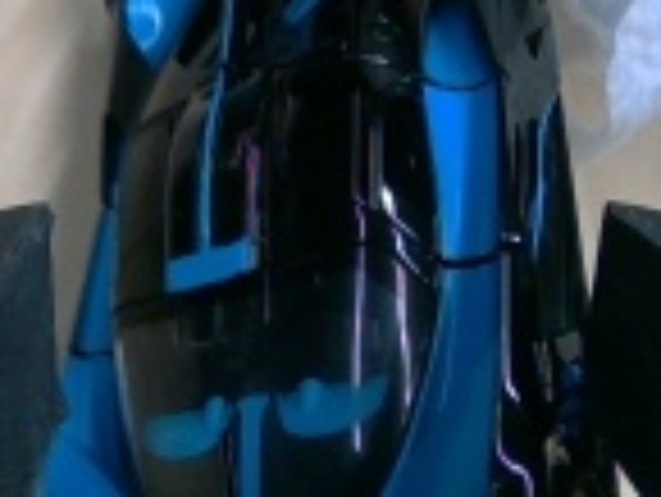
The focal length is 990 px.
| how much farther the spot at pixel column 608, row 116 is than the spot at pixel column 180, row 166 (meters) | 0.024 |
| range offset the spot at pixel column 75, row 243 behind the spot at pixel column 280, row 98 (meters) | 0.045 |
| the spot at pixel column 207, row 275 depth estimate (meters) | 0.105 |
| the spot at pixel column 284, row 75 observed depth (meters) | 0.111 |
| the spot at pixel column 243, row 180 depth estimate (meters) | 0.107 |
